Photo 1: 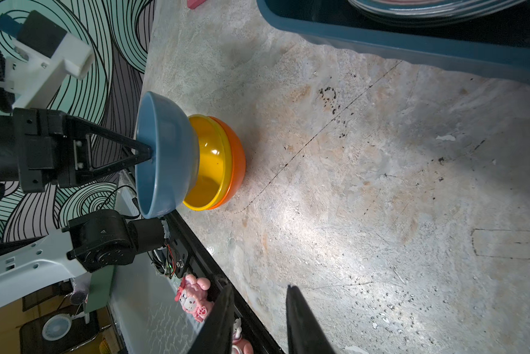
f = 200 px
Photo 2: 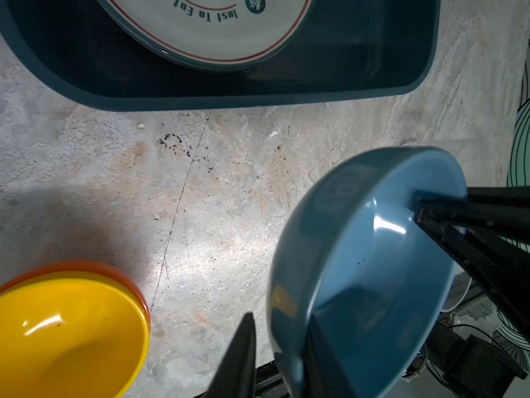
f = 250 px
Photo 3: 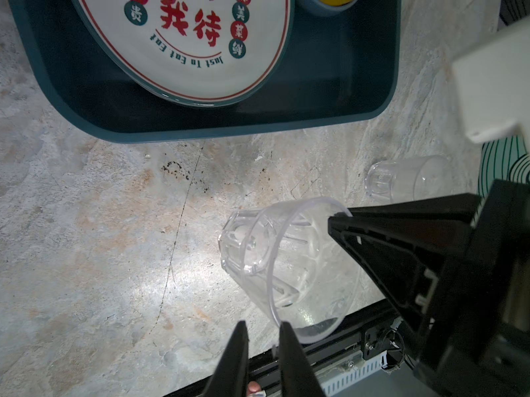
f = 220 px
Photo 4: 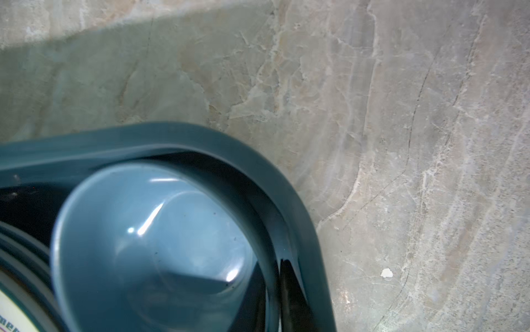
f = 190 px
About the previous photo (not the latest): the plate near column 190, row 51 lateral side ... Left.
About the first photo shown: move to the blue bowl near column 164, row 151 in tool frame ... 81 mm to the left, then 28 mm up, then 110 mm forward.
